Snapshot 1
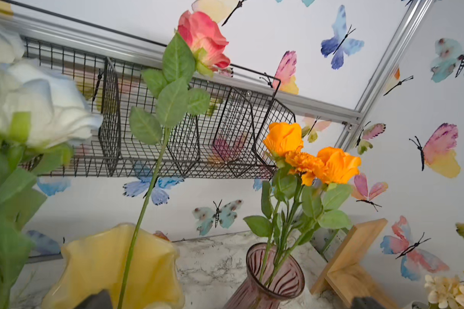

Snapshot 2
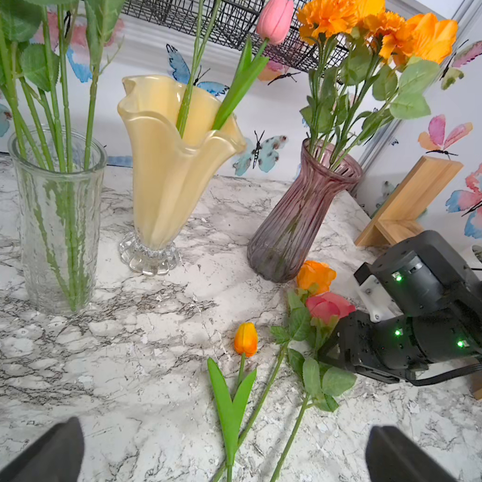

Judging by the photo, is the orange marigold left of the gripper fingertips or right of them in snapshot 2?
right
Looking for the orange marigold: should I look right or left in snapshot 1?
right
